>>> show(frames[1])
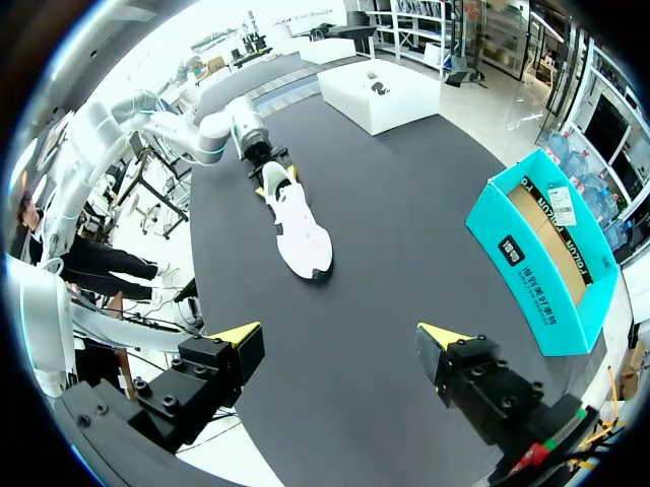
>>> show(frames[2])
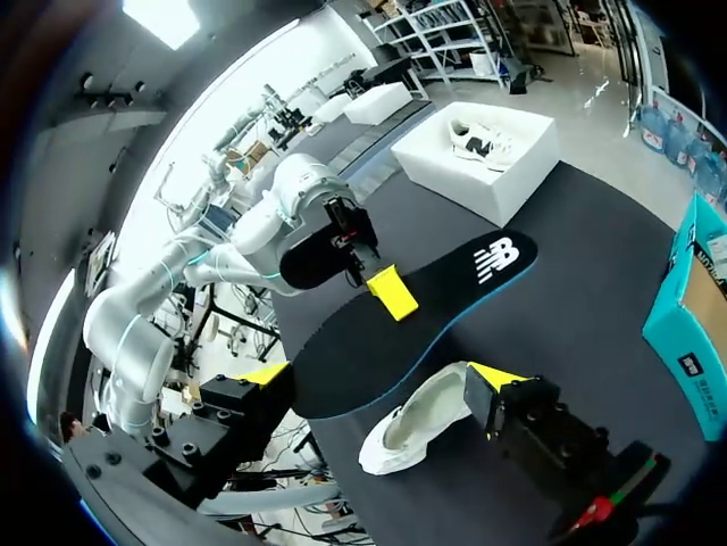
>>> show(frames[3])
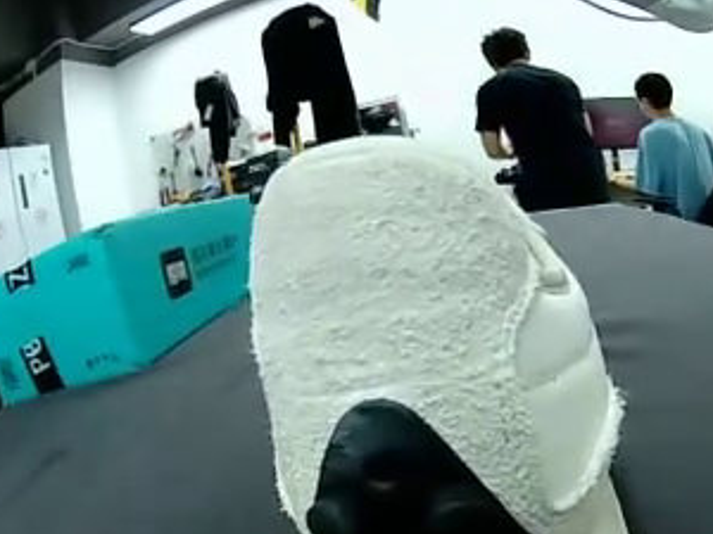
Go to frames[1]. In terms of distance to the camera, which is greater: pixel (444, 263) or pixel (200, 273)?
pixel (200, 273)

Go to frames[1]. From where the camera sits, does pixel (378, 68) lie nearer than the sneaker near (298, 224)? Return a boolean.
false

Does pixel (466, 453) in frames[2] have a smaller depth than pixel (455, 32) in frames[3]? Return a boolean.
true

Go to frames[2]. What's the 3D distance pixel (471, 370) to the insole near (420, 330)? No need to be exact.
approx. 8 centimetres

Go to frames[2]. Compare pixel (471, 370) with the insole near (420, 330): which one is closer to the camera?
pixel (471, 370)

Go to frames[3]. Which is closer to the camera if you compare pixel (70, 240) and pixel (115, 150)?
pixel (70, 240)

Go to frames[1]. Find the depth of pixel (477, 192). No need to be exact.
approx. 47 centimetres

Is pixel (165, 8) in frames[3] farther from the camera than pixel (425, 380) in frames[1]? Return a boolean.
true

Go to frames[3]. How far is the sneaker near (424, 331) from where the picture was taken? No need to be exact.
approx. 8 centimetres

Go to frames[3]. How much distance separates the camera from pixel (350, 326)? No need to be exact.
approx. 9 centimetres

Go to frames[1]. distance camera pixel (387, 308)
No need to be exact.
approx. 40 centimetres

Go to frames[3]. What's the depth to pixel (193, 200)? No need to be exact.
approx. 362 centimetres

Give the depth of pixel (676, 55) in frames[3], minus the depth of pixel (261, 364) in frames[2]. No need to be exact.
73 centimetres

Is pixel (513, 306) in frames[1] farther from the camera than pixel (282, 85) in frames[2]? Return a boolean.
false

